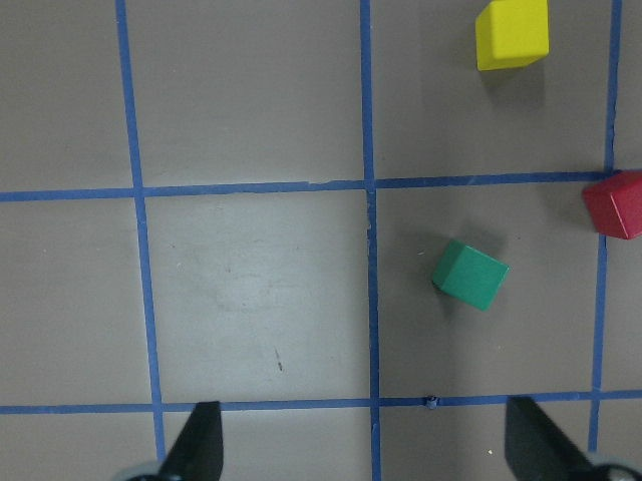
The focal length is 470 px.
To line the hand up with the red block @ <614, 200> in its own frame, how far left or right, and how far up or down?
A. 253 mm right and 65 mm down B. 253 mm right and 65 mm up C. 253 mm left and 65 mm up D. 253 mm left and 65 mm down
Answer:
B. 253 mm right and 65 mm up
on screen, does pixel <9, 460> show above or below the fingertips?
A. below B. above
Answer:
A. below
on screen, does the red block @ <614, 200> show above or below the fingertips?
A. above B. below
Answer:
A. above
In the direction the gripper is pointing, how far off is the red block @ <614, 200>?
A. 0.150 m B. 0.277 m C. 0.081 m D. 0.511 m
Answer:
B. 0.277 m
